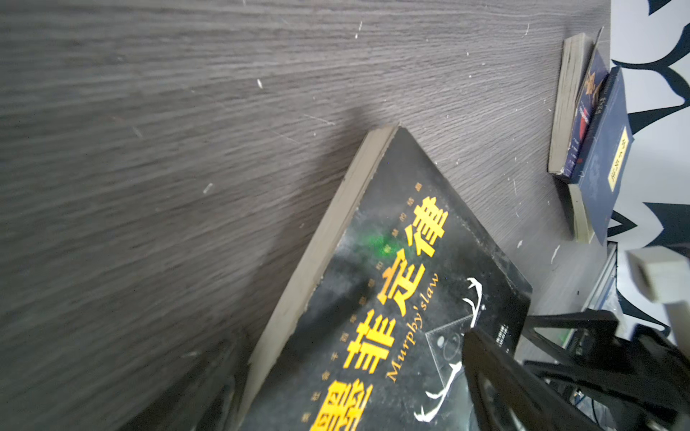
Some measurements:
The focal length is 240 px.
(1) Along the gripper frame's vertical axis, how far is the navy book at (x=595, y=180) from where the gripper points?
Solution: 2.2 centimetres down
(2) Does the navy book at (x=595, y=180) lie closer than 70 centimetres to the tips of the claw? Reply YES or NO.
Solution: YES
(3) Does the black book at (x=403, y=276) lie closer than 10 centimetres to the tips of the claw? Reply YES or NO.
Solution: YES
